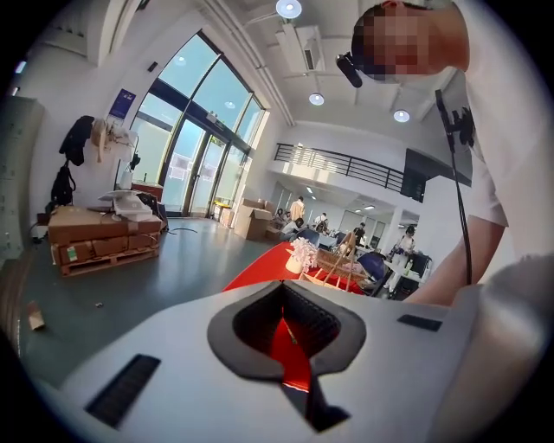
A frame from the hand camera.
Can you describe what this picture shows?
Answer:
A fisheye view past a pale gripper shows a person in a white top close by on the right, a red surface ahead, cardboard boxes on a pallet to the left, and several people in the background.
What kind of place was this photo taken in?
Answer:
It was taken in a large, bright indoor workspace with tall windows and a high ceiling.
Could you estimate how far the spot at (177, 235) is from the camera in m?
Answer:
around 1.99 m
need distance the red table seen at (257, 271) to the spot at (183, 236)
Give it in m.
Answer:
around 2.18 m
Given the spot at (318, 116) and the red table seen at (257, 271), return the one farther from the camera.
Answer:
the spot at (318, 116)
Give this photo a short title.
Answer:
Gripper view of a busy workshop
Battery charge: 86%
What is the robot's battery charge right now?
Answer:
86%
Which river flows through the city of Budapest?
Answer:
The Danube flows through Budapest.
